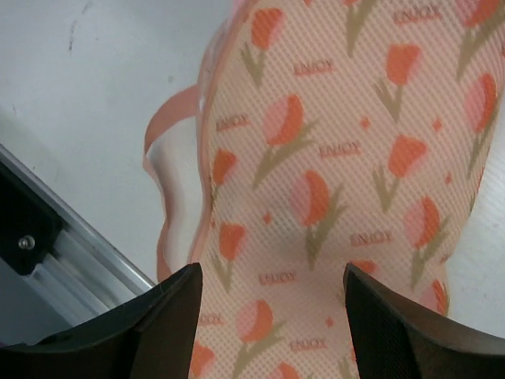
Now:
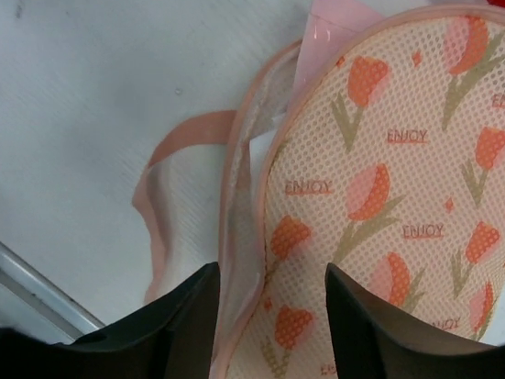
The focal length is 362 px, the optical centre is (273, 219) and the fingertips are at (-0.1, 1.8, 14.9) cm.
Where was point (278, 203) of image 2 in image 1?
[213, 140]
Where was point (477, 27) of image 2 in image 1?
out of view
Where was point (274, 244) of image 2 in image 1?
[214, 174]
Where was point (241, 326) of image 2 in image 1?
[199, 245]
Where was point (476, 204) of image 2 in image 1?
[394, 119]
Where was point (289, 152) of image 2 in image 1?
[216, 98]
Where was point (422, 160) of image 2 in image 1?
[332, 86]
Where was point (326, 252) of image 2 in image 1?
[248, 173]
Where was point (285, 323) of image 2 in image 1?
[225, 237]
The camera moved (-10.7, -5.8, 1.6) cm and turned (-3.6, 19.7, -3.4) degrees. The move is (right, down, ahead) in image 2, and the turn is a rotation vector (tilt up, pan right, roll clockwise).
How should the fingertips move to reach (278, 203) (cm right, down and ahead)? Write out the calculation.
Same point in image 1: (213, 140)
Lens distortion: small
Corrected for the turn = (213, 140) rotated by (3.6, -19.7, 3.4) degrees = (76, 96)
Shift in x = 76 - 278 = -202 px
Pixels from centre = 76 - 273 = -197 px
Depth = (focal length * move right - pixels from centre * move ahead) / shift = (362 * (-10.7) - (-197) * 1.6) / (-202) = (-3873.4 - (-315.2)) / (-202) = -3558.2 / (-202) = 17.6 cm
Right of the camera = (x - centre x) * depth / focal length = (278 - 273) * 17.6 / 362 = 0.2 cm
Down from the camera = (y - centre y) * depth / focal length = (203 - 219) * 17.6 / 362 = -0.8 cm
Offset = (right, down, depth) - fingertips = (0.2, -0.8, 17.6) - (-0.1, 1.8, 14.9) = (0.3, -2.6, 2.7) cm
Would closing now pinch that exact spot? no
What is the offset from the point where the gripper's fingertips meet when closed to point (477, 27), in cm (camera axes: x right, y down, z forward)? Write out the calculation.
Same point in image 1: out of view, so can't triangulate
Depth by eye ~ 16.6 cm
Right of the camera ~ 9.5 cm
Down from the camera ~ -9.0 cm
Offset = (right, down, depth) - fingertips = (9.5, -9.0, 16.6) - (-0.1, 1.8, 14.9) = (9.6, -10.8, 1.7) cm
Would closing now pinch that exact spot? no
